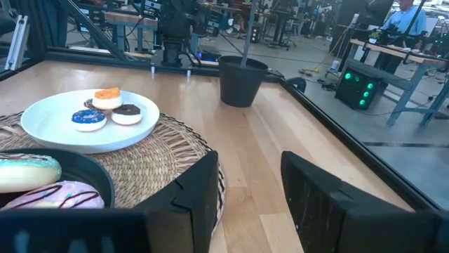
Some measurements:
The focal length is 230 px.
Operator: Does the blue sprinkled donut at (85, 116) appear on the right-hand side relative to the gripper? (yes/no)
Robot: No
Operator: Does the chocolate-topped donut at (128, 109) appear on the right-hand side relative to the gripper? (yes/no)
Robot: No
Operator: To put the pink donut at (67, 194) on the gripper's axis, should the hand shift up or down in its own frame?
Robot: In the gripper's frame, pointing straight at the pink donut at (67, 194) requires the gripper to move down.
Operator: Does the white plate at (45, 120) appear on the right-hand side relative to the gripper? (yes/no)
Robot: No
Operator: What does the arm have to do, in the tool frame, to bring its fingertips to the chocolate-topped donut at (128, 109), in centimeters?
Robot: Go 17.9 centimeters left, 5.5 centimeters down and 28.9 centimeters forward.
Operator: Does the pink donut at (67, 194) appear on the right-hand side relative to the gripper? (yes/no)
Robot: No
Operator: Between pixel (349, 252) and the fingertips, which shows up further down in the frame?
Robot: Pixel (349, 252) is further down in the frame.
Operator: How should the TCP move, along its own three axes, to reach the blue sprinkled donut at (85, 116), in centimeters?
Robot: In the gripper's own frame, the offset from the fingertips to the blue sprinkled donut at (85, 116) is 23.0 centimeters left, 5.4 centimeters down and 24.4 centimeters forward.
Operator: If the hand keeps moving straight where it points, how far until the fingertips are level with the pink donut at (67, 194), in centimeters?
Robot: Still 7.8 centimeters.
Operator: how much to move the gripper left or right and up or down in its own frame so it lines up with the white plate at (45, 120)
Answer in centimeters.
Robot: In the gripper frame, pointing the fingers straight at the white plate at (45, 120) calls for a shift of 29.5 centimeters left and 6.1 centimeters down.
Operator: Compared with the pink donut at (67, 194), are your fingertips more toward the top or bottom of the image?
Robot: The fingertips are nearer the top of the image than the pink donut at (67, 194).
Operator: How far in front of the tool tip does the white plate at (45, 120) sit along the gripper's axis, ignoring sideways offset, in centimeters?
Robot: 24.3 centimeters in the pointing direction.
